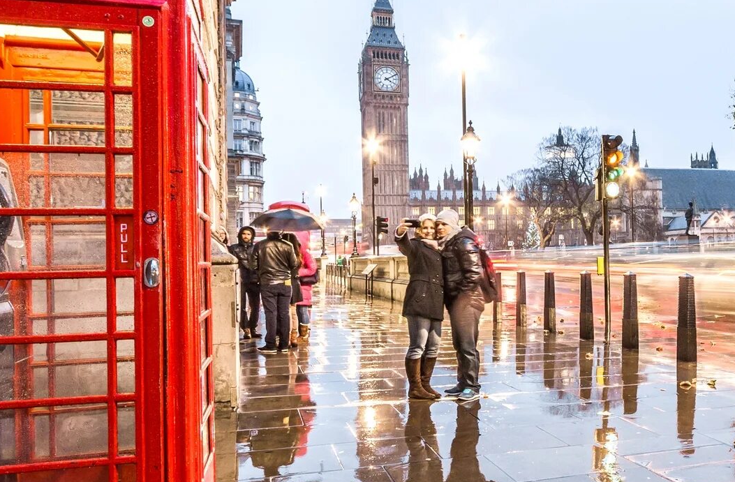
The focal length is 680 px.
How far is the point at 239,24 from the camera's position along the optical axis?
55027 mm

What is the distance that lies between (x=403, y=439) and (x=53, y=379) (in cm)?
285

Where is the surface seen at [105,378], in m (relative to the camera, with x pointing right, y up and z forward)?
(-1.19, -0.64, 3.34)

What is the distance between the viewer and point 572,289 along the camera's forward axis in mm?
22720

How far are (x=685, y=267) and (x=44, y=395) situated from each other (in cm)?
2928

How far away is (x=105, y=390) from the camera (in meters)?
3.48

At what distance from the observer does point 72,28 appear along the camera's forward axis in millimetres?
3070

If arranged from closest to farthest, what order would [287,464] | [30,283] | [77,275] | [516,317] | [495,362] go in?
[77,275] < [30,283] < [287,464] < [495,362] < [516,317]

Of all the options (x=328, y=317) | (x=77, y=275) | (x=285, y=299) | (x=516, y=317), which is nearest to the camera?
(x=77, y=275)

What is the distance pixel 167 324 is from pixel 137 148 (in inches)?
29.5

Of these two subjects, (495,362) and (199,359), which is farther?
(495,362)

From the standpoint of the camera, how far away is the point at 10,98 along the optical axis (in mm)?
3344

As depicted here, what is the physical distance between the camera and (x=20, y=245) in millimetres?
3143

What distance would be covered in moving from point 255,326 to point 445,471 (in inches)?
327

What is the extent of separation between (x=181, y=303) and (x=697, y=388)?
18.5 ft

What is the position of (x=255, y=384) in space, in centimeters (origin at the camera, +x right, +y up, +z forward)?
(-124, -166, 804)

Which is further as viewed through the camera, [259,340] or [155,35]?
[259,340]

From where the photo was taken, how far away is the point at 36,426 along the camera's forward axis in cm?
333

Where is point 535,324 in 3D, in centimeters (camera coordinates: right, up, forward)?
(328, -164, 1294)

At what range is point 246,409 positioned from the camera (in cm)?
678

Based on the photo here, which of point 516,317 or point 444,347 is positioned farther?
point 516,317

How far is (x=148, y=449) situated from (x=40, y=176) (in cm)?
124

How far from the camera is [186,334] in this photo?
10.2 feet
